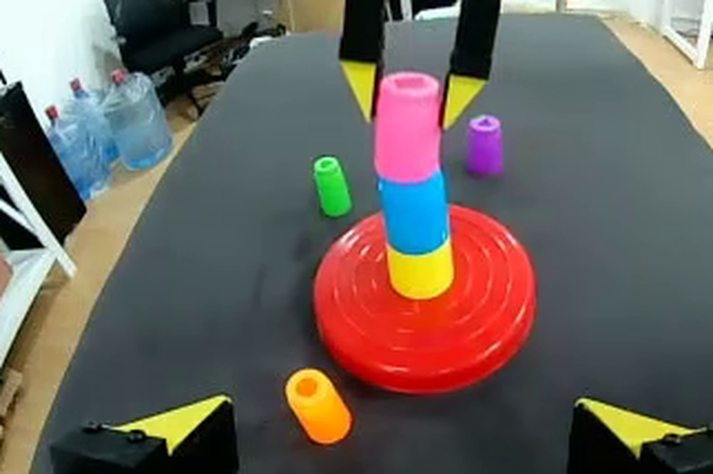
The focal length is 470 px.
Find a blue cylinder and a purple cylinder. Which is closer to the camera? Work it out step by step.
Blue cylinder: at (415, 204), depth ~ 28.1 cm
Purple cylinder: at (483, 131), depth ~ 43.8 cm
Comparison: 28.1 < 43.8
Closer to the camera: blue cylinder
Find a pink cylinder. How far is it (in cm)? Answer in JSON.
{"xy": [410, 98], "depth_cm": 23.7}
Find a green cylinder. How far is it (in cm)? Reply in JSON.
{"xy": [331, 187], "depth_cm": 43.0}
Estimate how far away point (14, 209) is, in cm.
127.9
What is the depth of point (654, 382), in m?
0.29
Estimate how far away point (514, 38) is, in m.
0.74
